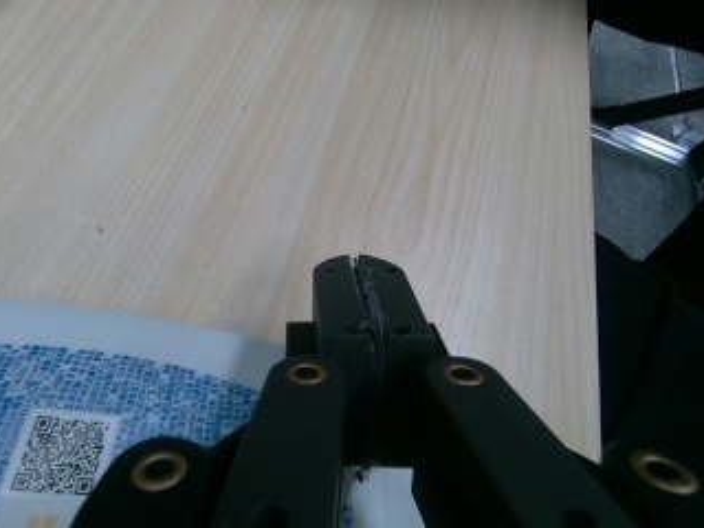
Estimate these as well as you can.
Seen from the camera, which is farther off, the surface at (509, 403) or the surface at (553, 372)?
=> surface at (553, 372)
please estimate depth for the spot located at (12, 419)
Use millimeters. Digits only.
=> 105
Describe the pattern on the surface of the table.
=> It has a pale wood-grain pattern of fine streaks.
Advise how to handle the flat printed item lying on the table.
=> Slide or lift it gently by an edge so that it doesn't crease or tear.
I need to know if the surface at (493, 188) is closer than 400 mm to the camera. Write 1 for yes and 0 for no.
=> 1
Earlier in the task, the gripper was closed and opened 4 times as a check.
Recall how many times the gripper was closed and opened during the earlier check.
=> 4 times
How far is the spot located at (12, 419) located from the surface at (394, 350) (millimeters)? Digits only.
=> 93
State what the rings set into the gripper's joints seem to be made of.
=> They seem to be made of a brass-coloured metal.
